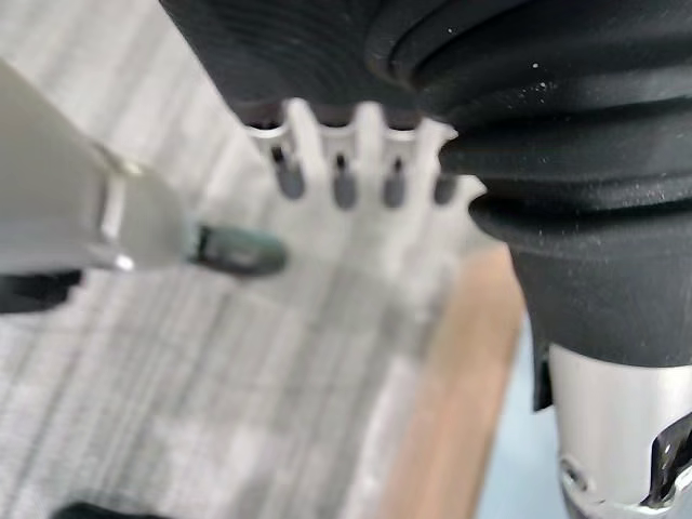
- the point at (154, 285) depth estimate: 16.7 inches
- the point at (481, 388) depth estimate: 14.4 inches
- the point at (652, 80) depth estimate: 1.8 inches
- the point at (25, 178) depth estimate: 4.7 inches
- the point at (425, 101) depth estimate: 2.8 inches
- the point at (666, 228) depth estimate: 2.1 inches
